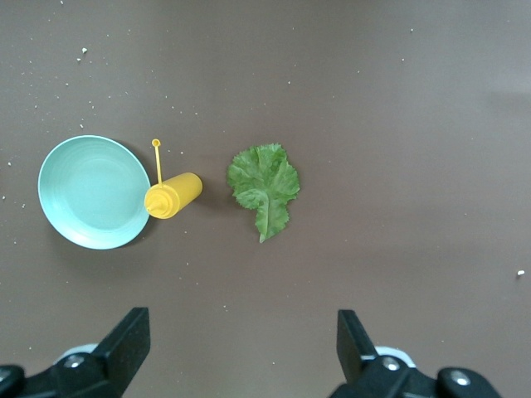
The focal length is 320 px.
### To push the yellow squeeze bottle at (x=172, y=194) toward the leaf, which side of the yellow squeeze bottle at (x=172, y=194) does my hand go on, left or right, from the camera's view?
left

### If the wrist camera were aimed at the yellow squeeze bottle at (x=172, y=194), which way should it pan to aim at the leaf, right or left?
right

